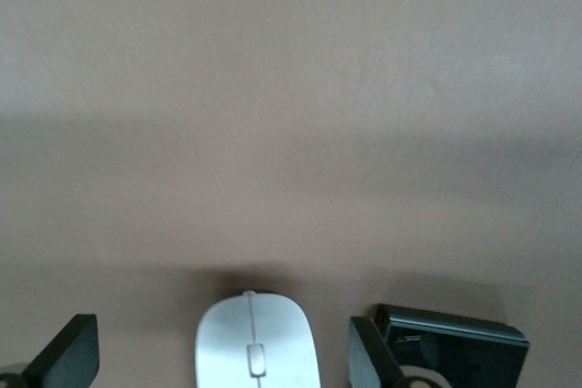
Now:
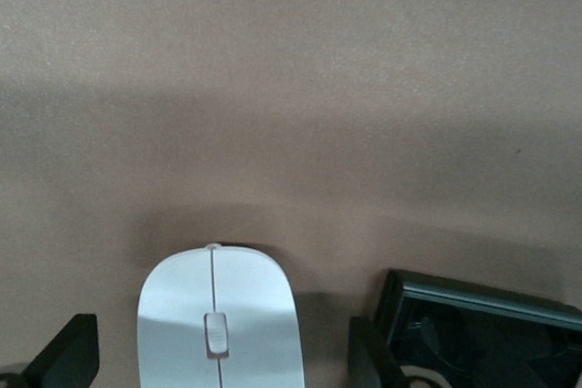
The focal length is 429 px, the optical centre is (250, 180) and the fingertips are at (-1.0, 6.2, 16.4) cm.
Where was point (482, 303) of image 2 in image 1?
[446, 328]
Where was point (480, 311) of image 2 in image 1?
[444, 334]
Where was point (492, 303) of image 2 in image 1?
[453, 327]
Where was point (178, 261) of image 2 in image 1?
[225, 305]
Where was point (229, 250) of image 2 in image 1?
[263, 297]
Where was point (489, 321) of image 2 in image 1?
[452, 341]
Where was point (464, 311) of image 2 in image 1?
[434, 335]
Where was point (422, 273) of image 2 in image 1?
[403, 307]
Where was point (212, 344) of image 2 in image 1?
[253, 367]
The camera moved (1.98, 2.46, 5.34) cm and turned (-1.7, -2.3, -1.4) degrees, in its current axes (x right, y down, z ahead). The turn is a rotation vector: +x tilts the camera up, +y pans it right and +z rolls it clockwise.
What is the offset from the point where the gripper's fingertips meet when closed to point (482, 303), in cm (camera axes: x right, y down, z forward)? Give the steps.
Same point in image 1: (446, 328)
Lens distortion: small
Corrected for the turn = (446, 328) rotated by (1.7, 2.3, 1.4) degrees = (462, 322)
Shift in x = 462 - 482 = -20 px
Pixels from centre = 462 - 250 = 212 px
Depth = (focal length · move right - pixels from centre · move ahead) / shift = (429 · 1.98 - 212 · 5.34) / (-20) = (849.42 - 1132.08) / (-20) = -282.66 / (-20) = 14.1 cm
Right of the camera = (x - centre x) · depth / focal length = (482 - 250) · 14.1 / 429 = 7.6 cm
Down from the camera = (y - centre y) · depth / focal length = (303 - 180) · 14.1 / 429 = 4.0 cm
Offset = (right, down, depth) - fingertips = (7.6, 4.0, 14.1) - (-1.0, 6.2, 16.4) = (8.6, -2.2, -2.3) cm
If I closed now, would that point be between the fingertips? no
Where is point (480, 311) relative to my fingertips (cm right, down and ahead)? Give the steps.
Same point in image 1: (444, 334)
Lens distortion: small, but the parallax is too slight for a reliable depth
Depth by eye ≈ 14.8 cm
Right of the camera = (x - centre x) · depth / focal length = (480 - 250) · 14.8 / 429 = 7.9 cm
Down from the camera = (y - centre y) · depth / focal length = (311 - 180) · 14.8 / 429 = 4.5 cm
Offset = (right, down, depth) - fingertips = (7.9, 4.5, 14.8) - (-1.0, 6.2, 16.4) = (8.9, -1.7, -1.6) cm
If I closed now, would that point be between the fingertips? no
